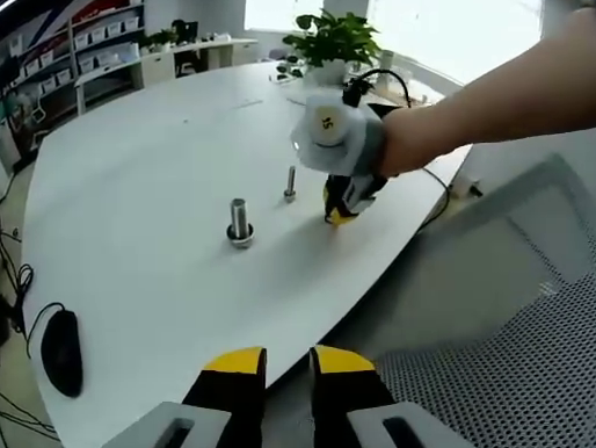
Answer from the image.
What's the z-distance of the spot at pixel (349,300) from the camera, in cm? Use a full sentence.
=> Seen from the camera, the spot at pixel (349,300) lies at a depth of 28.0 centimetres.
How long would a straight line from the spot at pixel (349,300) to the spot at pixel (321,40) be, in cm? Use a full sentence.
=> The direct distance between the spot at pixel (349,300) and the spot at pixel (321,40) works out to 98.2 centimetres.
If you measured straight from the spot at pixel (378,80) to the spot at pixel (394,266) with a ruler, what would you get, in cm? Use a full sentence.
=> The actual distance between the spot at pixel (378,80) and the spot at pixel (394,266) is close to 114.7 centimetres.
How far do you reckon the spot at pixel (263,143) is from the spot at pixel (215,123), in cm? Use a full sentence.
=> The spot at pixel (215,123) lies at a distance from the spot at pixel (263,143) of about 16.7 centimetres.
How far away does the spot at pixel (394,266) sit from the point where this was shot, in cm? Use a full sentence.
=> The camera's distance to the spot at pixel (394,266) comes out to 34.5 centimetres.
By what amount is the spot at pixel (378,80) deeper than the spot at pixel (321,40), in cm? Use a full sentence.
=> How much farther the spot at pixel (378,80) is than the spot at pixel (321,40) from the camera: 30.2 centimetres.
Estimate the camera's range to the spot at pixel (263,143). Use cm. Use a full sentence.
=> The z-distance from the camera to the spot at pixel (263,143) is 50.7 centimetres.
Let me know the depth of the spot at pixel (215,123). Use cm. Use a full sentence.
=> Measured from the camera, the spot at pixel (215,123) is 56.2 centimetres away.
